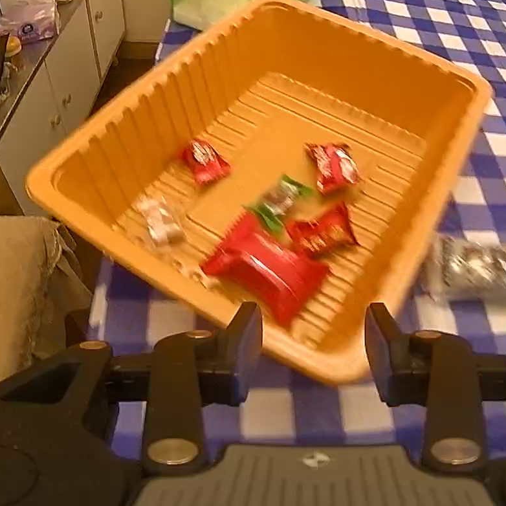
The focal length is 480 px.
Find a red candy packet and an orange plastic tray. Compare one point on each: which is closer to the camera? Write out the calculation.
Red candy packet: pixel (314, 237), depth ≈ 30.5 cm
Orange plastic tray: pixel (282, 77), depth ≈ 42.5 cm
Depths: 30.5 < 42.5
Answer: red candy packet
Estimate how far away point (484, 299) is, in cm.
30.6
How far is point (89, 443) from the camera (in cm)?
5.7
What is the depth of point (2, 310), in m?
0.557
